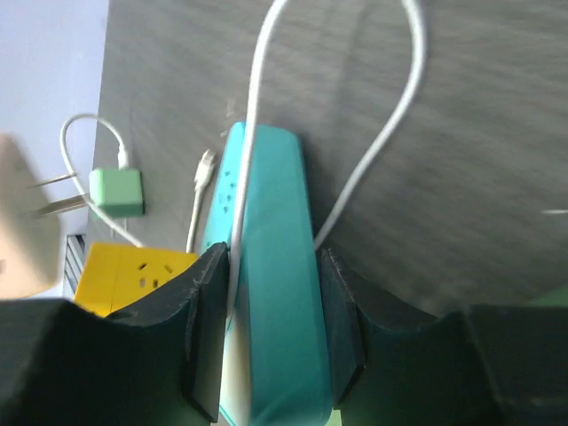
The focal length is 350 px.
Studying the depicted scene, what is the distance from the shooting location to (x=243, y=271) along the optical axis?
129 mm

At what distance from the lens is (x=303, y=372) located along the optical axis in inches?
4.46

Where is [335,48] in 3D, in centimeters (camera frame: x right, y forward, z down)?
(2.3, 16.1, -7.6)

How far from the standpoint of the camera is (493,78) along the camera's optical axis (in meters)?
0.116

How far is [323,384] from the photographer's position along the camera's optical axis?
113 mm

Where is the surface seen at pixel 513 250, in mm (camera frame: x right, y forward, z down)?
(77, 117, 13)

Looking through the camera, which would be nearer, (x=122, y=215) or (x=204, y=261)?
(x=204, y=261)

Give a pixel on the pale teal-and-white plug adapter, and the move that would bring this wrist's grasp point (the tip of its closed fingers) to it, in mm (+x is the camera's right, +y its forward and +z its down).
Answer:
(275, 222), offset (-1, -10, -14)

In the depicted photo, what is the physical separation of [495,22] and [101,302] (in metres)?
0.203

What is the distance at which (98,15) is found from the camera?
0.407 metres

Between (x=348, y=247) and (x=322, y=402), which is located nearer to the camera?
(x=322, y=402)

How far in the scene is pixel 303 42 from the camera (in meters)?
0.173

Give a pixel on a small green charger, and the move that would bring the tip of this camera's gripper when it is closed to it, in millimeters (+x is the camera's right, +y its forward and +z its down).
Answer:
(115, 191), offset (-147, 155, -37)

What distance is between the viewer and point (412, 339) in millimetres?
44

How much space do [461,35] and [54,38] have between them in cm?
44.8

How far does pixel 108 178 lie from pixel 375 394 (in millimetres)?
297

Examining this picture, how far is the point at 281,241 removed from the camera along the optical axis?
0.445ft

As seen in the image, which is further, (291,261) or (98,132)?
(98,132)

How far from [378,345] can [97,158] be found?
1.469 feet
